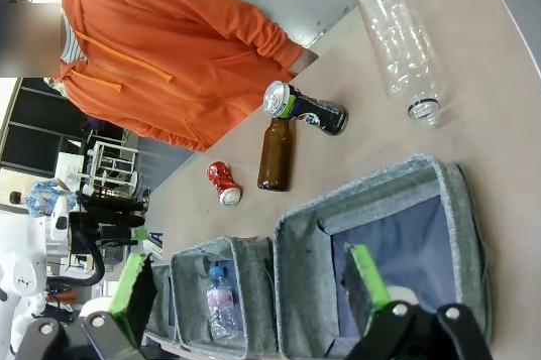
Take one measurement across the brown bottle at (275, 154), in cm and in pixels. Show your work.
Physical size ≈ 5.3 cm
Edge pixels: (262, 152), (290, 157)
Size in pixels = sqrt((290 - 262)^2 + (157 - 152)^2) = 28 px
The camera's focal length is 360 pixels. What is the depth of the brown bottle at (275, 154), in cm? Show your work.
Depth = focal length * physical size / size in pixels = 360 * 5.3 / 28 = 68.1 cm
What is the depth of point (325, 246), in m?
0.535
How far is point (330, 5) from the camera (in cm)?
216.4
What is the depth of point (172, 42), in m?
0.821
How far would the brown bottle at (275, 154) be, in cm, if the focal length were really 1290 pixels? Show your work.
Depth = focal length * physical size / size in pixels = 1290 * 5.3 / 28 = 244.2 cm
